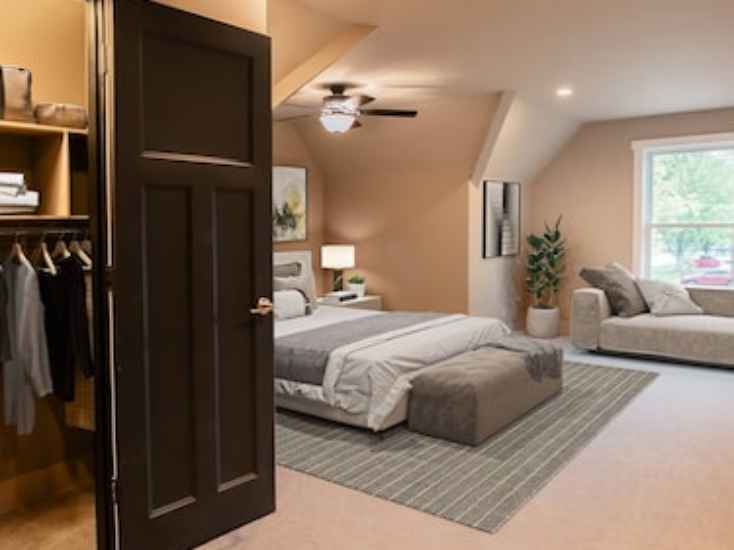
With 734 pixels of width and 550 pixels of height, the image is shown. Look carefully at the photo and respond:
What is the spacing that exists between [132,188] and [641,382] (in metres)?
4.52

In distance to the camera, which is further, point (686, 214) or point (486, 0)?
point (686, 214)

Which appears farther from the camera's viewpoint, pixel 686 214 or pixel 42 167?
pixel 686 214

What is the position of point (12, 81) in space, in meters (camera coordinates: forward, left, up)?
(2.50, 1.52, 0.83)

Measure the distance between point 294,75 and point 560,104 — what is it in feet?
11.0

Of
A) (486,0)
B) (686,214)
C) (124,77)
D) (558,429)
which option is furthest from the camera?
(686,214)

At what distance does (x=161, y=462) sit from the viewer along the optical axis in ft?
7.86

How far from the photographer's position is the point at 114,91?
2.10 metres

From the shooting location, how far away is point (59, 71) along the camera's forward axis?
9.60 feet

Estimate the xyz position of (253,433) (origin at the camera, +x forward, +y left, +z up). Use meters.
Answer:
(2.74, 0.51, -0.69)

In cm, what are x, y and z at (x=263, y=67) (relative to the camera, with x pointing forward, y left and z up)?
(264, 46, 91)

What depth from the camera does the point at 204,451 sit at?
254cm

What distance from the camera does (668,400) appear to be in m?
4.84

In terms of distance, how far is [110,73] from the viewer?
6.86 ft

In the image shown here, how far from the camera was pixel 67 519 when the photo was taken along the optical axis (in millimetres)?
2788

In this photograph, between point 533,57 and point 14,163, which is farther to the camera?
point 533,57

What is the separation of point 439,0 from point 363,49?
0.94 metres

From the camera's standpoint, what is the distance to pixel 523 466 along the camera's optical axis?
11.5 feet

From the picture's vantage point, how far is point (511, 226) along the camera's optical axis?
7.56 metres

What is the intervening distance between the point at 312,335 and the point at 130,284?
2.30 metres

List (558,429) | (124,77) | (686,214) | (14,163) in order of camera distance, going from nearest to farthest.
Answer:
1. (124,77)
2. (14,163)
3. (558,429)
4. (686,214)

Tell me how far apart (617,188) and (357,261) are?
10.2 feet

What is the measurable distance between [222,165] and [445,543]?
182cm
